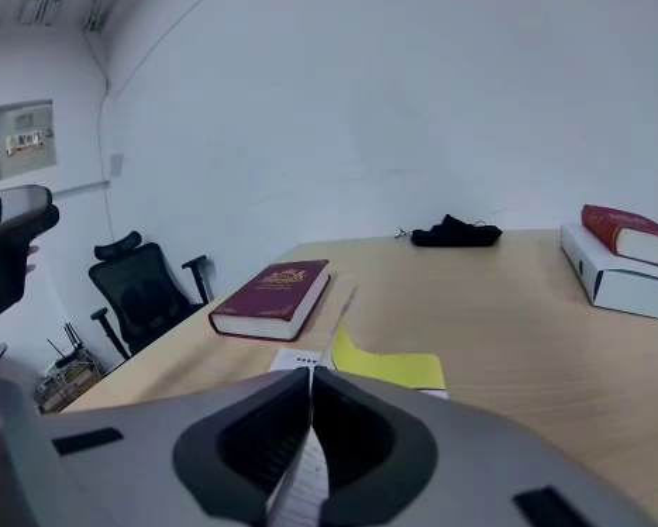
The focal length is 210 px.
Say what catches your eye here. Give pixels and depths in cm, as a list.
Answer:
- yellow page [386,365]: 21.3 cm

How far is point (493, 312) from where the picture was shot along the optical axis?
0.266m

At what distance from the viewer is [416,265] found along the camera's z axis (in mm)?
470

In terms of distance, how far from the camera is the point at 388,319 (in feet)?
1.008

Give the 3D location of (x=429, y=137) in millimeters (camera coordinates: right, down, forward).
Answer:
(311, -384, 569)

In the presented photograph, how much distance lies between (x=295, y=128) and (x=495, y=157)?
670mm

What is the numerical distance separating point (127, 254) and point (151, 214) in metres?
0.320

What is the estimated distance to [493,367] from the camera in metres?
0.186

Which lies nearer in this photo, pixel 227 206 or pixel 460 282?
pixel 460 282

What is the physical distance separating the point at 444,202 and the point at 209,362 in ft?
2.424

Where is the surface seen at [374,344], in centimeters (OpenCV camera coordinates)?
(5.8, 10.3, 26.1)

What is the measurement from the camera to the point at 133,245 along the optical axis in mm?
1132

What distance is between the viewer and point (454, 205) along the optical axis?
0.623 metres

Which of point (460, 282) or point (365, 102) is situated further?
point (365, 102)

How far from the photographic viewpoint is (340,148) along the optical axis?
2.199ft

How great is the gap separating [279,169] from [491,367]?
83.4 centimetres

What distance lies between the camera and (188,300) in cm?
125.9

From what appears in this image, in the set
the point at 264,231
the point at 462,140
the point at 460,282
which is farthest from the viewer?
the point at 264,231
